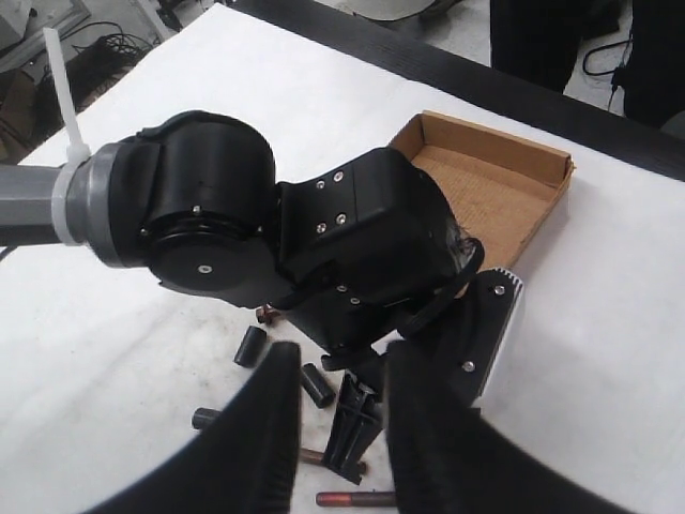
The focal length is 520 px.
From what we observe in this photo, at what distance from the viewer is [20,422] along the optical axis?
506 millimetres

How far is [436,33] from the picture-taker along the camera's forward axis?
1809mm

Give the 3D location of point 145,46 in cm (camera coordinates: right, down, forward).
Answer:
(-79.3, -74.1, 210.8)

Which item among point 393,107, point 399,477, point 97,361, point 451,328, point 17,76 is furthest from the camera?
point 17,76

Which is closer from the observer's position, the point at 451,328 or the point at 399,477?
the point at 399,477

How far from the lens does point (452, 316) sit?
0.269m

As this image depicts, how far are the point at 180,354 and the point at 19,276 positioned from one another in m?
0.272

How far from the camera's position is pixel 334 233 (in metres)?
0.224

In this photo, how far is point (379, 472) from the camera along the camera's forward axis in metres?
0.384

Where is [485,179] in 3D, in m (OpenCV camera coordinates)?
(0.136, -0.050, 0.500)

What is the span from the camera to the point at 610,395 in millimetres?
367

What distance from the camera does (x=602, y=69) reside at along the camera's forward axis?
4.919ft

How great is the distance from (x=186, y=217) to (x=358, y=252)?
0.243 ft

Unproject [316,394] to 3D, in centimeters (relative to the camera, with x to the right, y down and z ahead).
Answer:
(-2.1, 12.9, 41.6)

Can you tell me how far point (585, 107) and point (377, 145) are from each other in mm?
209

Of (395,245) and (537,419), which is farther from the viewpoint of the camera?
(537,419)

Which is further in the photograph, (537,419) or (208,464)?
(537,419)

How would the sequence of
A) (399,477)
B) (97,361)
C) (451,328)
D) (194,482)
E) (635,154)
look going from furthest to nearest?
1. (97,361)
2. (635,154)
3. (451,328)
4. (399,477)
5. (194,482)

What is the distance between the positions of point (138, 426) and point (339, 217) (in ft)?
1.141

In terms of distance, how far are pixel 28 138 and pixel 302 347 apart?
1898mm

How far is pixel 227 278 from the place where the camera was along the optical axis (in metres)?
0.242

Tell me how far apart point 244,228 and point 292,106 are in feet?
1.503

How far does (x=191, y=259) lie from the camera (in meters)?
0.228
